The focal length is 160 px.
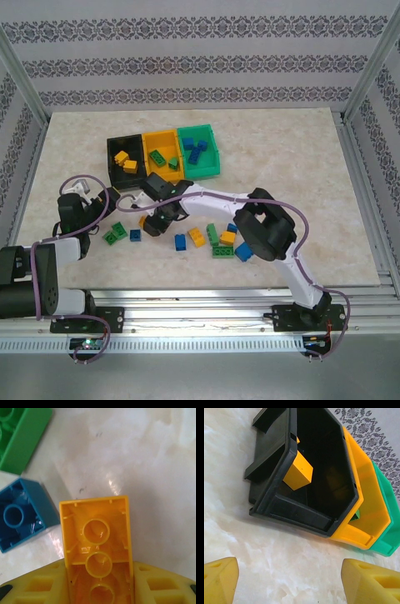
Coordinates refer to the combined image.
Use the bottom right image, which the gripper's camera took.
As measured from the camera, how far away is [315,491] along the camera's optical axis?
0.825 feet

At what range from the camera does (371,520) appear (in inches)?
11.93

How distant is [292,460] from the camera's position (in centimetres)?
13.3

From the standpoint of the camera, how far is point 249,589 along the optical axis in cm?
14.4

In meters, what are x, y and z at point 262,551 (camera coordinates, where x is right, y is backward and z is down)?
(-0.042, -0.168, 0.049)

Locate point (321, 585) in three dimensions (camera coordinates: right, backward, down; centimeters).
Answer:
(2.6, -22.0, 10.8)

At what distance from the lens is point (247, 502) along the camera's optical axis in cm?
17.4

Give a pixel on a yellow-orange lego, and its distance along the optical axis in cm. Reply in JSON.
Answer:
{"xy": [297, 471], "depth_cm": 20.9}

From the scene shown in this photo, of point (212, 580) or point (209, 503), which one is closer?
point (212, 580)

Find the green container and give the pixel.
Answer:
(391,526)

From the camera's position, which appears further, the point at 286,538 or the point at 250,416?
the point at 250,416

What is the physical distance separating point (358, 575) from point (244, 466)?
0.166 meters

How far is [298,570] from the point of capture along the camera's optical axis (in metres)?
0.198

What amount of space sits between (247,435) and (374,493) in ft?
0.805

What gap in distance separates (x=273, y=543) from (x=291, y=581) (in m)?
0.049

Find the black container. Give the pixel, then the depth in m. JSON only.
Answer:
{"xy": [283, 506], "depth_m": 0.156}

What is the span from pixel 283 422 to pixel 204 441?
85 mm

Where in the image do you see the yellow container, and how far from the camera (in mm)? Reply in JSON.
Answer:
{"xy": [369, 514], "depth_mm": 309}

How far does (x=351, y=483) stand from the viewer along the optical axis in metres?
0.213

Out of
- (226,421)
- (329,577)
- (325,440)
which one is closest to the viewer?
(226,421)

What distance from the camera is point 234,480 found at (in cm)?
17.1
